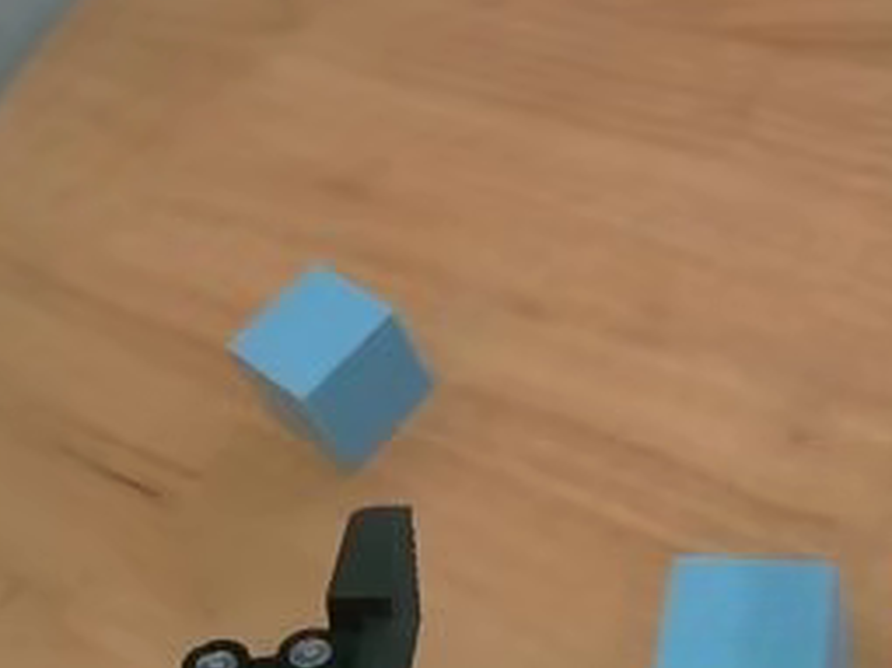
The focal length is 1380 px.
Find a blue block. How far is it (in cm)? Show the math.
Pixel: (330, 361)
Edge pixels: (272, 300), (396, 424)
Span in pixels = sqrt((396 - 272)^2 + (424 - 300)^2) = 175 px
Actual span: about 4.2 cm
Depth = focal length * actual span / span in pixels = 1380 * 4.2 / 175 = 33.1 cm
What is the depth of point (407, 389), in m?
0.332
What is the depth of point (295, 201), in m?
0.402
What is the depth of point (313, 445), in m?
0.335
